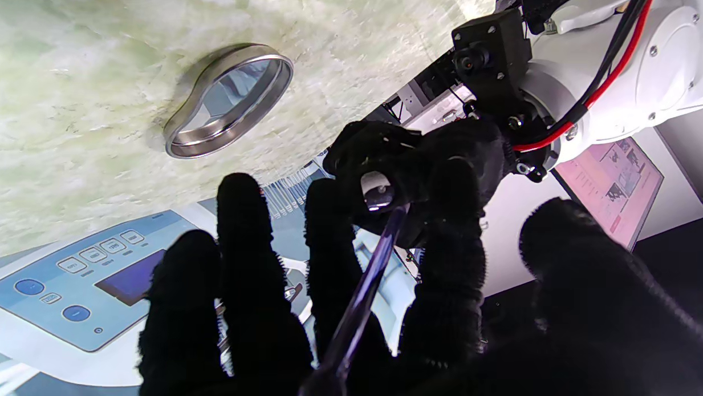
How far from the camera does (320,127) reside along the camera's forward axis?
0.748 meters

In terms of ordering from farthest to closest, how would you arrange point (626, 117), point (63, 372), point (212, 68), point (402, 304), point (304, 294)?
point (402, 304) > point (304, 294) > point (63, 372) > point (212, 68) > point (626, 117)

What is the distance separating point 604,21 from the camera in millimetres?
213

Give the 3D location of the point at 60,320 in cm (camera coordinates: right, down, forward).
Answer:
(-41.9, 17.7, 43.5)

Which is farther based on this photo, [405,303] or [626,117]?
[405,303]

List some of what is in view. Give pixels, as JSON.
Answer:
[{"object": "clear glass rod", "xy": [365, 293]}]

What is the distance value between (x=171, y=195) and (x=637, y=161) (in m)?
1.154

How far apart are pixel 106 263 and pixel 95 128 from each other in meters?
0.336

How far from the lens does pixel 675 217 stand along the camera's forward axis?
9.554 feet

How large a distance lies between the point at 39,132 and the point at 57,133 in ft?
0.047

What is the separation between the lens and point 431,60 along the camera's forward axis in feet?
2.594

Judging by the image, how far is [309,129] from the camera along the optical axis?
70.8 centimetres

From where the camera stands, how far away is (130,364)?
1.527 ft

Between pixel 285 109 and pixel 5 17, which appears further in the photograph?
pixel 285 109

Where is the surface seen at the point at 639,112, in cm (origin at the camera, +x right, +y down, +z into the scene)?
(19.4, -5.7, 20.8)

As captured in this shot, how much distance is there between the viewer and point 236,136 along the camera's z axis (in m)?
0.457

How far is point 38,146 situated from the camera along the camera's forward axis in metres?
0.272

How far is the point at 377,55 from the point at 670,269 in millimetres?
3851
